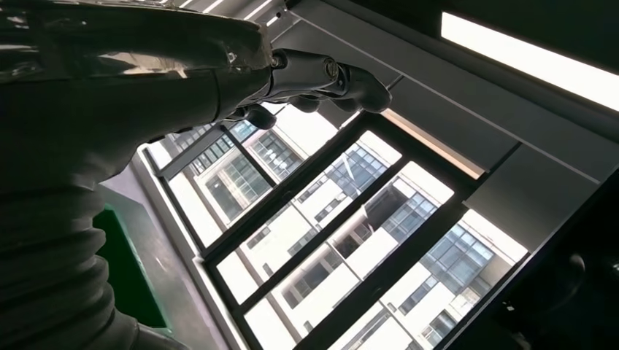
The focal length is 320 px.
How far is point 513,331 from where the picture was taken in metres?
0.281

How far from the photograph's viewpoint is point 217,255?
10.645ft
